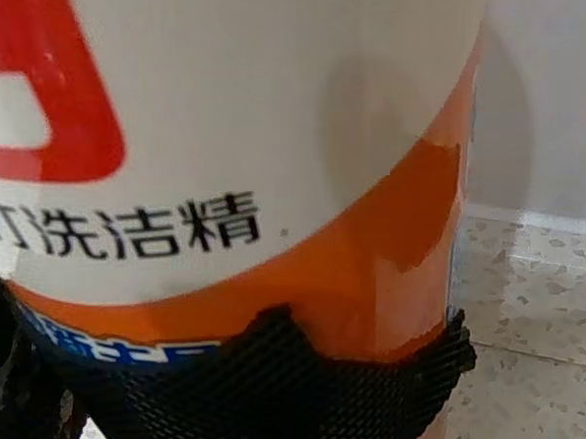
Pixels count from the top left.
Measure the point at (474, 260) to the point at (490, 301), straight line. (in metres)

About 0.015 m

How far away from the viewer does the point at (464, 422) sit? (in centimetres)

About 18.3 cm

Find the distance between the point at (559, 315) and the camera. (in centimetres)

About 19.3 cm

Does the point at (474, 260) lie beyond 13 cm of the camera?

Yes

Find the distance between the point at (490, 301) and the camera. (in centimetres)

About 20.2 cm

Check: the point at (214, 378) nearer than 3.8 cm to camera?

No

